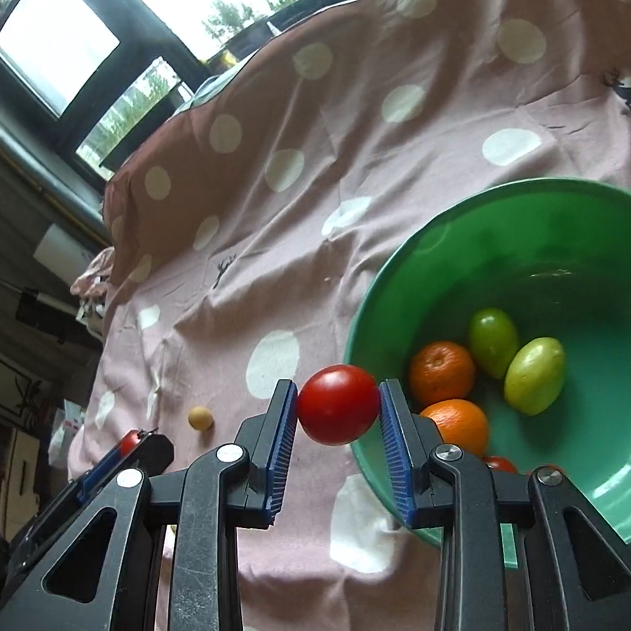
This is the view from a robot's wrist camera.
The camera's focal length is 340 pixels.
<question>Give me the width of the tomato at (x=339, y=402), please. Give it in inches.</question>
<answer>Around 1.2 in, I'd say.</answer>
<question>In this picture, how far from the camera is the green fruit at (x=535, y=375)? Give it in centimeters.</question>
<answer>Around 16.1 cm.</answer>
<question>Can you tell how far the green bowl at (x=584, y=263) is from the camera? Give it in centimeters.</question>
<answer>The depth is 19.0 cm.</answer>
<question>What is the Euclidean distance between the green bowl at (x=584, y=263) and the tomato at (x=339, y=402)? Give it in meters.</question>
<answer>It's about 0.196 m.</answer>
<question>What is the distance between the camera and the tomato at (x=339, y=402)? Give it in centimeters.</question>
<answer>11.0 cm or so.</answer>
